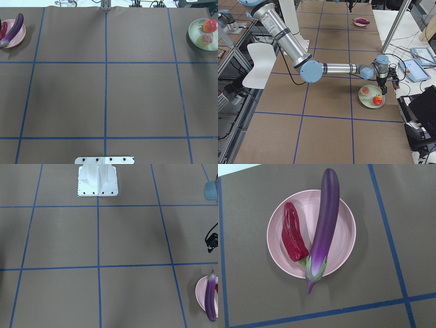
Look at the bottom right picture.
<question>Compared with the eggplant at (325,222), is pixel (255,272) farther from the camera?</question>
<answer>yes</answer>
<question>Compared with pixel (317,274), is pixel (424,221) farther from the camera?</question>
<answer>yes</answer>
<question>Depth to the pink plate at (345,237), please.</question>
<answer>0.354m</answer>
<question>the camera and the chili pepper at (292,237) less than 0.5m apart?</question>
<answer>yes</answer>
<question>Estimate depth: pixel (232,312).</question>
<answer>0.370m</answer>
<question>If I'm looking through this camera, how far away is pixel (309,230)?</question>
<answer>0.371m</answer>
